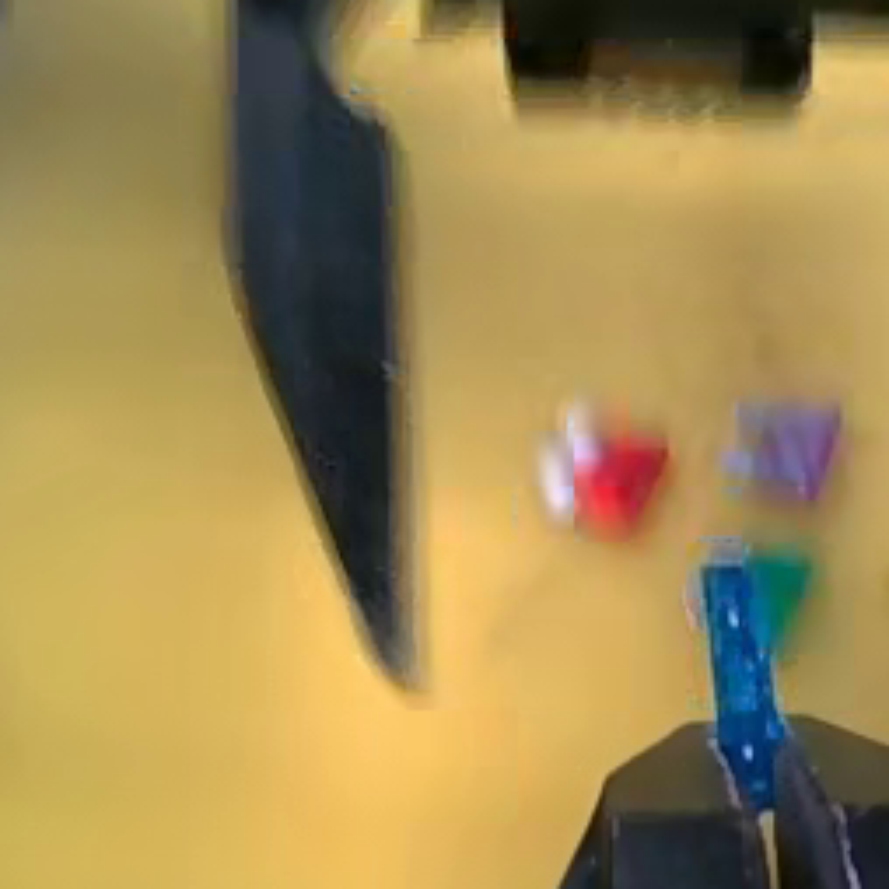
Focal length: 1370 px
Prompt: distance from camera to the translucent blue fuse @ column 750, row 726? Roughly is fine.
Response: 0.09 m.

